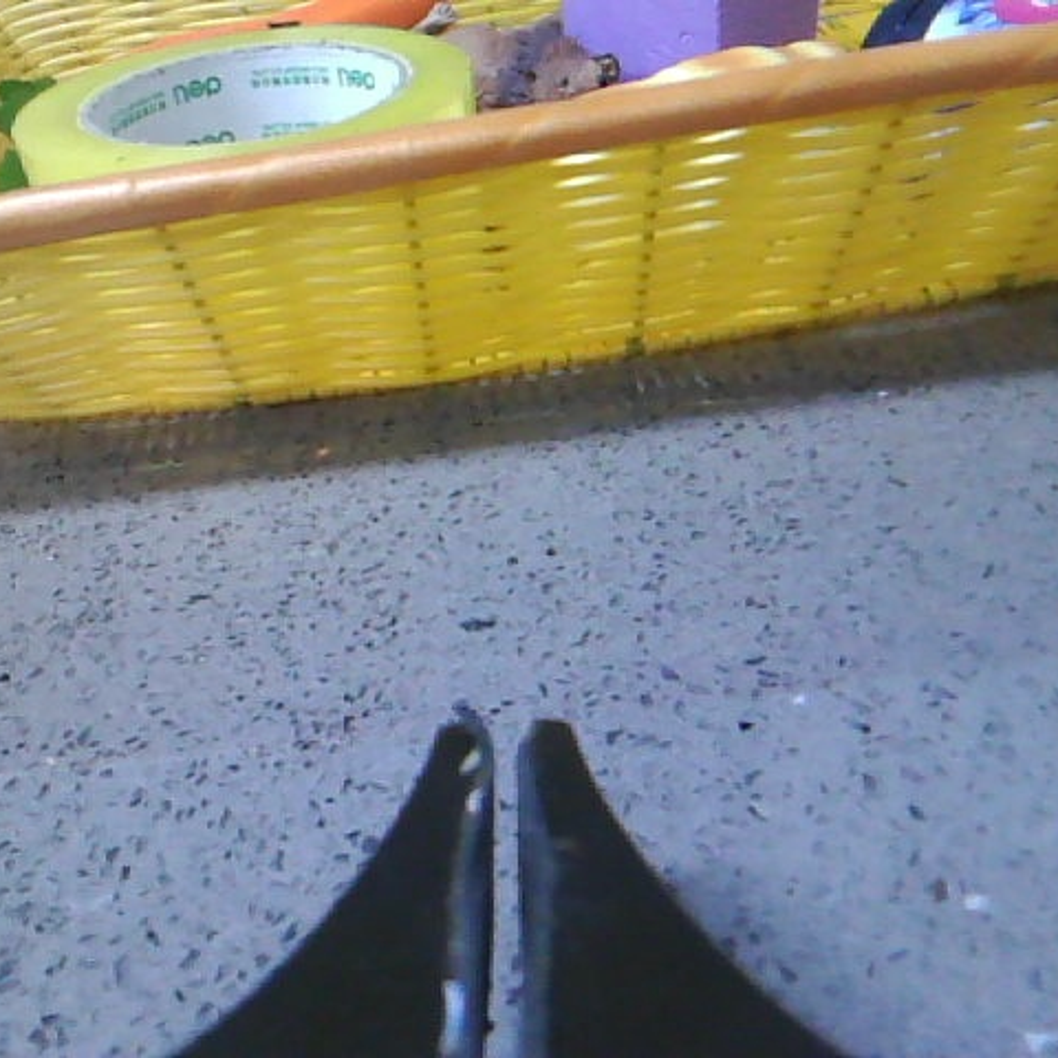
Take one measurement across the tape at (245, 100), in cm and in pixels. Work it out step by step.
True size ≈ 11.1 cm
Opposite edges: (13, 129), (465, 57)
Size in the image = √((465 - 13)² + (129 - 57)²) = 458 px
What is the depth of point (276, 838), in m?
0.160
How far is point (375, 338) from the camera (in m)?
0.231
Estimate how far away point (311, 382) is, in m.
0.243
